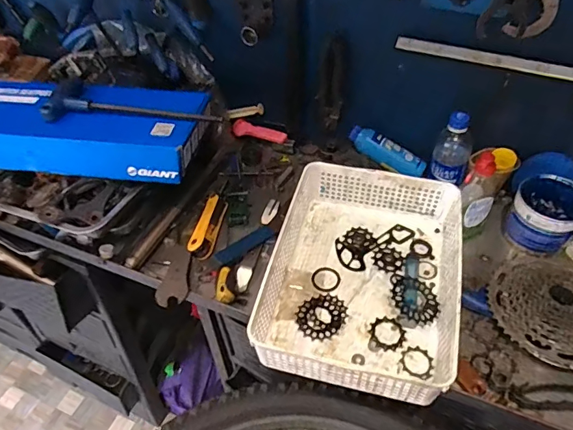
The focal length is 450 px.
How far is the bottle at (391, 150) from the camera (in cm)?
83.8
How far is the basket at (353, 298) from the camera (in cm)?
64.4
